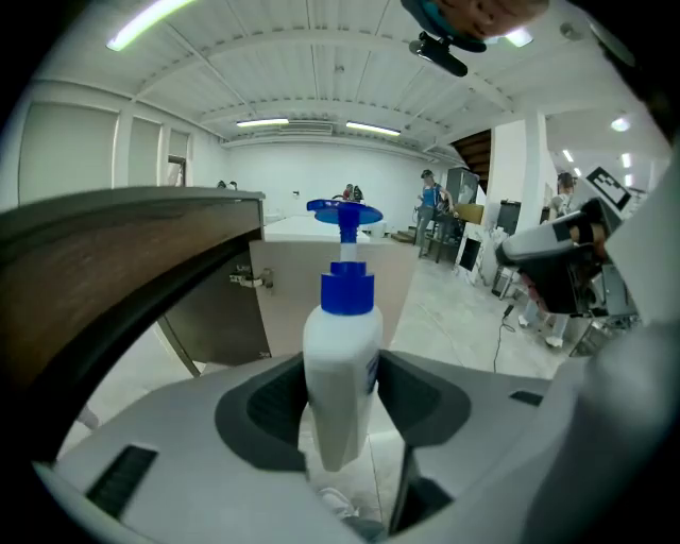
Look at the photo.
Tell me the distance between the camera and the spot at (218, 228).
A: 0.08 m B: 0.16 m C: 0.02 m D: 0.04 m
B
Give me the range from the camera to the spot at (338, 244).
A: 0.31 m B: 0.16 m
A
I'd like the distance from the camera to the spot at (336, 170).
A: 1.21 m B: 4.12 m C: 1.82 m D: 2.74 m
B
